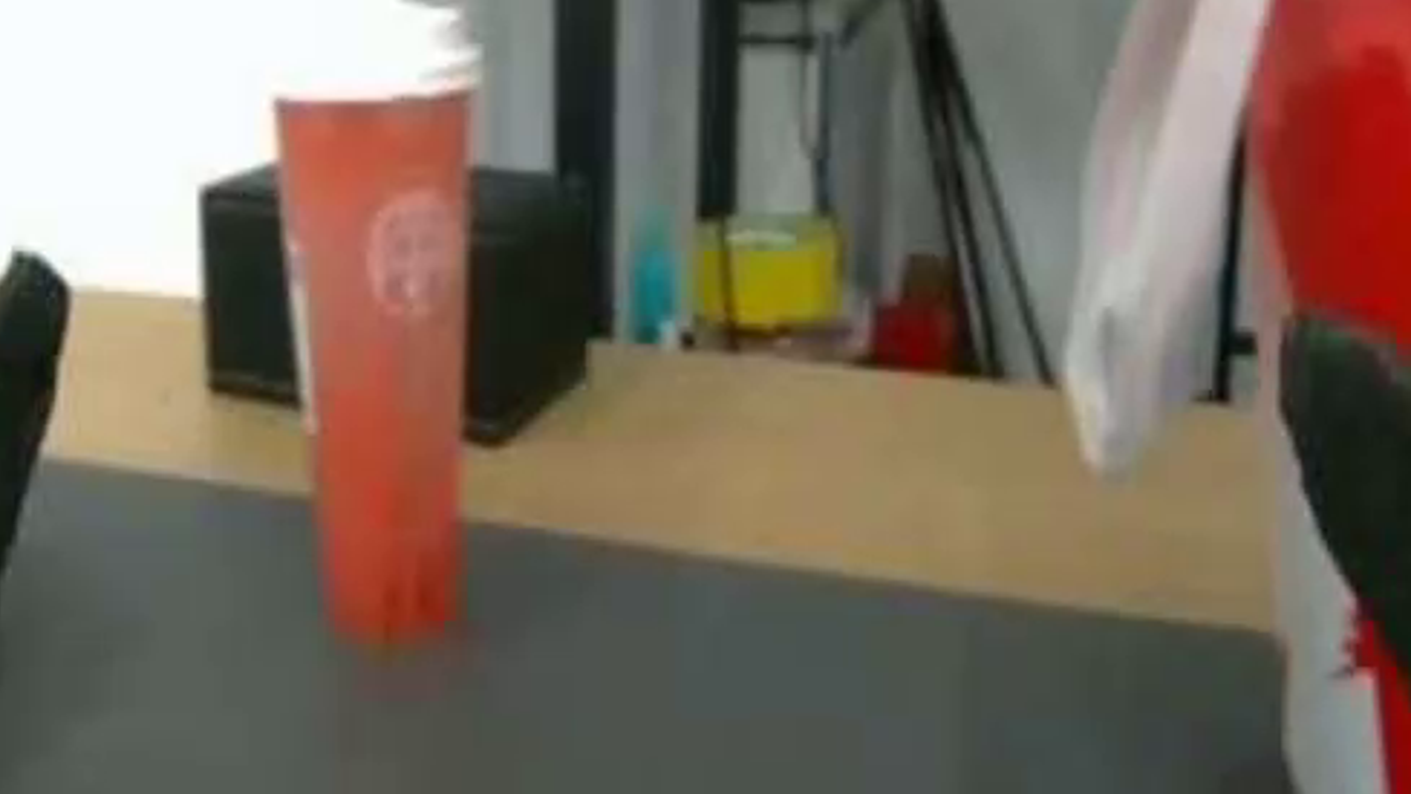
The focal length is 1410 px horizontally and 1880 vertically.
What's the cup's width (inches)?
Something like 2.7 inches.
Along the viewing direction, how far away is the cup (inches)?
20.4 inches from the camera.
